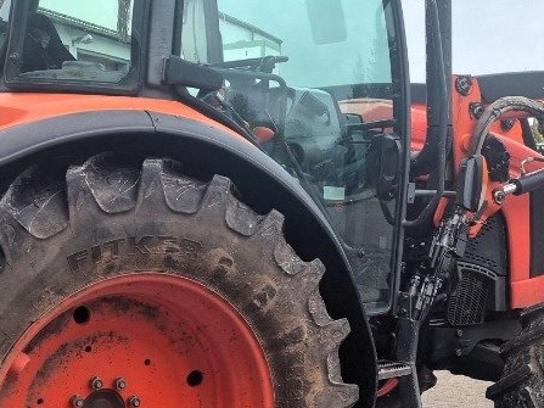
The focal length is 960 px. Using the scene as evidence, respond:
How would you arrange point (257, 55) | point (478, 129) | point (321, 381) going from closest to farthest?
point (321, 381)
point (257, 55)
point (478, 129)

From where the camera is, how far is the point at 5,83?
9.19 feet

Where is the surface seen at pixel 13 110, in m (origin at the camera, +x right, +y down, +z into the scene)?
(-0.71, -0.26, 2.61)

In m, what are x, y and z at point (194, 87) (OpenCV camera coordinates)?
(-0.24, -0.36, 2.95)

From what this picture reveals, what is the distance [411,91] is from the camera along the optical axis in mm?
4136

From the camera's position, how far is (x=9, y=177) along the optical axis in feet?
8.17

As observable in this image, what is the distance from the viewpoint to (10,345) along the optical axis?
231cm

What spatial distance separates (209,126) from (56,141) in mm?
524

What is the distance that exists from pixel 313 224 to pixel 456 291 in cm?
140

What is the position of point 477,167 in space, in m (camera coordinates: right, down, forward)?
(0.79, -0.14, 3.77)

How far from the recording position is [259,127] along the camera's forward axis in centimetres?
326

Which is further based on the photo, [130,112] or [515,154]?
[515,154]

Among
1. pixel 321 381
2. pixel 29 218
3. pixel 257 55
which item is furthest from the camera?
pixel 257 55

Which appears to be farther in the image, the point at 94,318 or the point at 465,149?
the point at 465,149

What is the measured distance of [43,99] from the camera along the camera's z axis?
8.87 feet

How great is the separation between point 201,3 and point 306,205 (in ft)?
2.56

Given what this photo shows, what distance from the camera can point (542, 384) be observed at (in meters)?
3.54

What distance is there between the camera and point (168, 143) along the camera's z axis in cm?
267

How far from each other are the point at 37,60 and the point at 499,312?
239cm

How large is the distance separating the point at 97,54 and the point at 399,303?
1639 millimetres

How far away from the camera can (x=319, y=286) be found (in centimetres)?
303

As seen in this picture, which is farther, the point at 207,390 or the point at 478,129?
the point at 478,129

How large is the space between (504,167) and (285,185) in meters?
1.57
